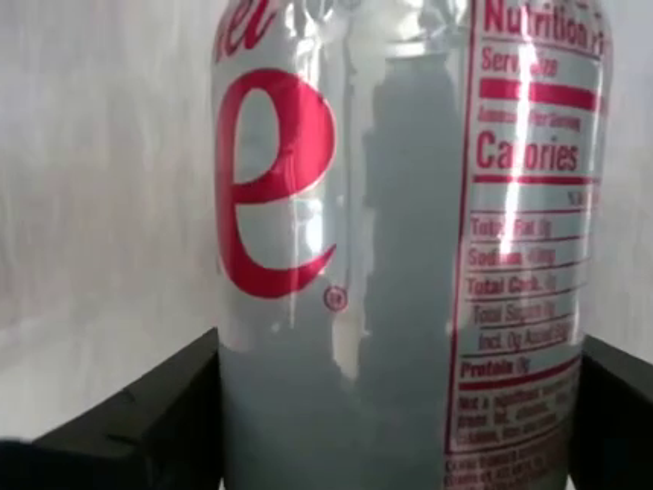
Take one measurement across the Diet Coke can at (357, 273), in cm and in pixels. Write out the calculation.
Actual size ≈ 5.3 cm
Edge pixels: (222, 273), (586, 273)
Apparent size = 586 - 222 = 364 px
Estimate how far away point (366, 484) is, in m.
0.066
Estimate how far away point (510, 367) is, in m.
0.066
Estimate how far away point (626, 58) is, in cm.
11.4
